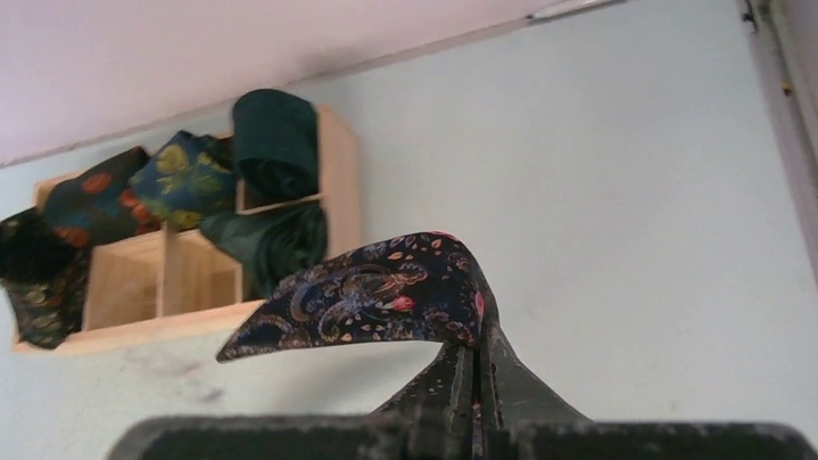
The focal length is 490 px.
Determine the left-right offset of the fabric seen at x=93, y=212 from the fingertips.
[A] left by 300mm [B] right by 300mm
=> [A] left by 300mm
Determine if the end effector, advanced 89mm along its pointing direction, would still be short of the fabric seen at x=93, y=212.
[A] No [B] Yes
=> [B] Yes
